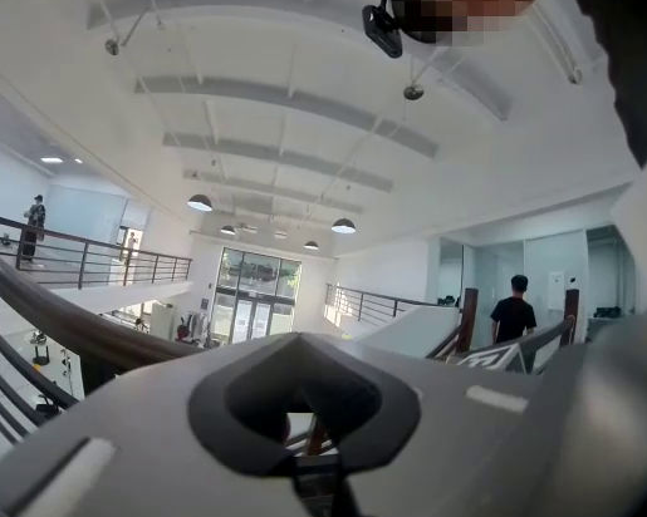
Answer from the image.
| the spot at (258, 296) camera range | 6.6 meters |
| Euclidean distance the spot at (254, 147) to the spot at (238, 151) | 0.3 meters |
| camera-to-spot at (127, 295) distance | 2.7 meters |
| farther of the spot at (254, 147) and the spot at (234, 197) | the spot at (234, 197) |
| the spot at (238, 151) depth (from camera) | 3.2 meters |
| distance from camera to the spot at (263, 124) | 2.7 meters |
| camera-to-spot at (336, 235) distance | 6.9 meters |
